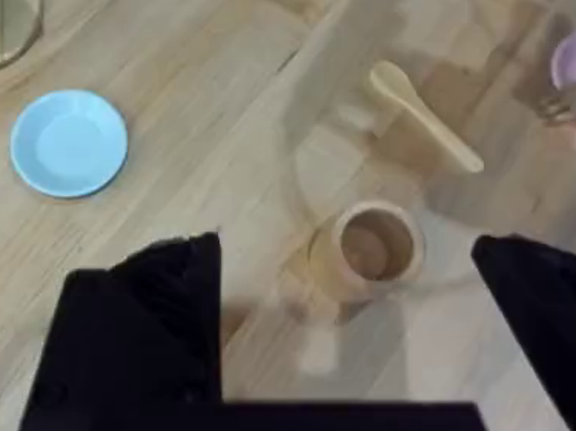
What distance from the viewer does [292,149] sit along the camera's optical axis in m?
0.41

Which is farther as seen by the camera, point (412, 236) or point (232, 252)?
point (232, 252)

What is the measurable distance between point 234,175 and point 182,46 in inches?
4.26

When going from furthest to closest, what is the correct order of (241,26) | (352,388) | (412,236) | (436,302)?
1. (241,26)
2. (436,302)
3. (352,388)
4. (412,236)

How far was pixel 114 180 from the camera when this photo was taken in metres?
0.38

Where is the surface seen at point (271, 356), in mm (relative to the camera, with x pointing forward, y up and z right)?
(370, -93, -12)

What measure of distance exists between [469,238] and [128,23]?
0.29m

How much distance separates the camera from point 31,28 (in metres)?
0.39

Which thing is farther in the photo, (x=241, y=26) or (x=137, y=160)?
(x=241, y=26)

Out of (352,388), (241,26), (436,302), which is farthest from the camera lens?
(241,26)

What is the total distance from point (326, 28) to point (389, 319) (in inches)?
8.82

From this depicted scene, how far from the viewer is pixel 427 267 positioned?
40.5 cm

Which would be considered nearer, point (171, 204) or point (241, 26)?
point (171, 204)

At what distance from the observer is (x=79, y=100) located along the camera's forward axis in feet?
1.24

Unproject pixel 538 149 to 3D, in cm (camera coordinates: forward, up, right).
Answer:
(44.3, 5.0, 18.5)

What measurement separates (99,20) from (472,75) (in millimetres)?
288

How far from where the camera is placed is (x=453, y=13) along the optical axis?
46.0cm

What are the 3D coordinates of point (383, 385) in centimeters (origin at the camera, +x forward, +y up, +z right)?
(37.9, -11.2, 6.1)

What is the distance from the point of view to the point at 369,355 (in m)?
0.38

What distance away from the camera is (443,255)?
40.9cm

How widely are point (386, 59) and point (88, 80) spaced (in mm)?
226

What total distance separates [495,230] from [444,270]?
0.05m

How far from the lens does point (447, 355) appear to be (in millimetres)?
392
